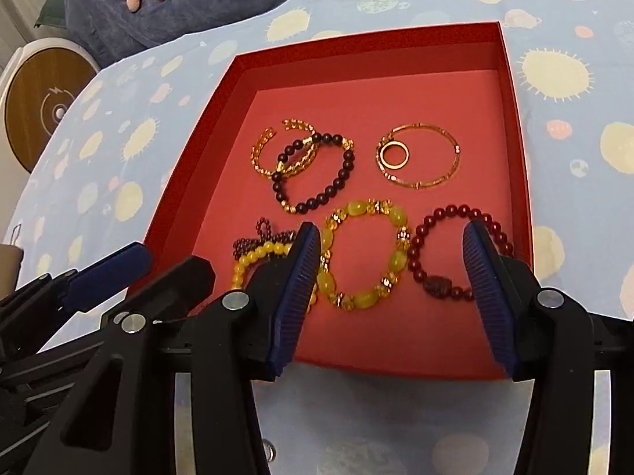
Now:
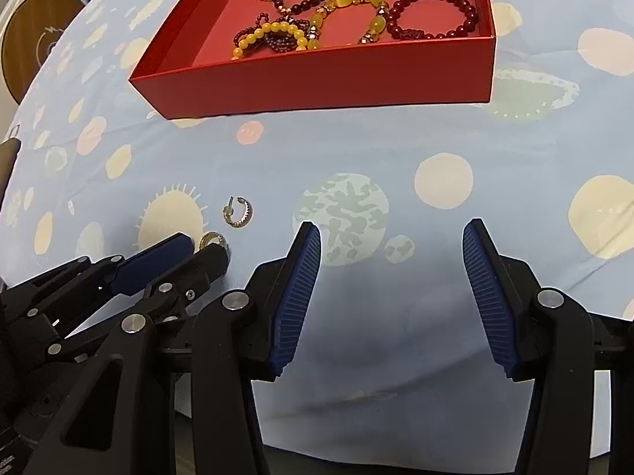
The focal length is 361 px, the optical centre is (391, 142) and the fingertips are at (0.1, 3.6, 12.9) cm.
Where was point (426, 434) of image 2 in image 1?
out of view
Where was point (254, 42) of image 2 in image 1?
[256, 260]
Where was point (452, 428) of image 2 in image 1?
out of view
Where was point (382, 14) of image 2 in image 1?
[402, 244]
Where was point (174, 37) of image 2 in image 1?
[173, 218]
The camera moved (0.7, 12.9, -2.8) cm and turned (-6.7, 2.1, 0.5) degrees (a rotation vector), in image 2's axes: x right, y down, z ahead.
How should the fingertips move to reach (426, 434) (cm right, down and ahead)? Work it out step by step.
Match in image 1: out of view, so can't triangulate
Depth by eye ~ 11.6 cm
Right of the camera ~ 1.5 cm
Down from the camera ~ 12.5 cm
Offset = (right, down, depth) - fingertips = (1.5, 12.5, 11.6) - (0.1, 3.6, 12.9) = (1.4, 8.9, -1.3) cm
Between the fingers? no
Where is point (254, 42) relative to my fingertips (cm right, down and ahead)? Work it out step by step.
Match in image 1: (256, 260)
Lens distortion: too large to triangulate
Depth by eye ~ 25.1 cm
Right of the camera ~ -10.3 cm
Down from the camera ~ -7.6 cm
Offset = (right, down, depth) - fingertips = (-10.3, -7.6, 25.1) - (0.1, 3.6, 12.9) = (-10.4, -11.2, 12.2) cm
Between the fingers? no
